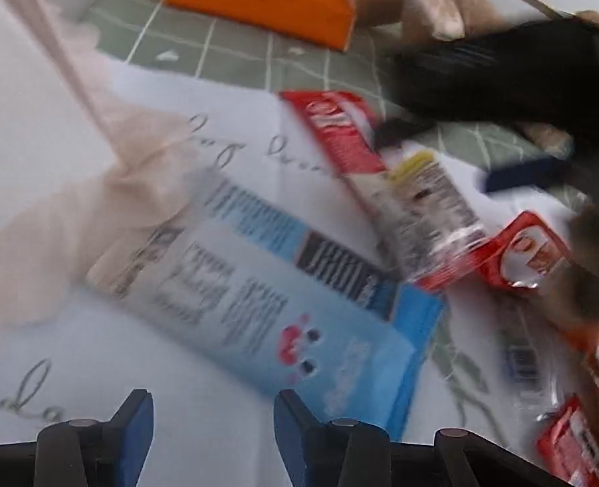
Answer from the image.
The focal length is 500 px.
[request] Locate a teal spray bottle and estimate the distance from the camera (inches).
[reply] I can't see the teal spray bottle here.
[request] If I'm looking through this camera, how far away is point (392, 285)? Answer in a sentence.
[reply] It's about 9.0in away.
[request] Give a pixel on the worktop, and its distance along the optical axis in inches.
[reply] (223, 462), 6.7in
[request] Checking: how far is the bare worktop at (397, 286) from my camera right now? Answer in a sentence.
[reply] I don't see the bare worktop anywhere in the frame.
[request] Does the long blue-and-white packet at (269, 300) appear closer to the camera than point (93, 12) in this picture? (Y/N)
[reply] Y.
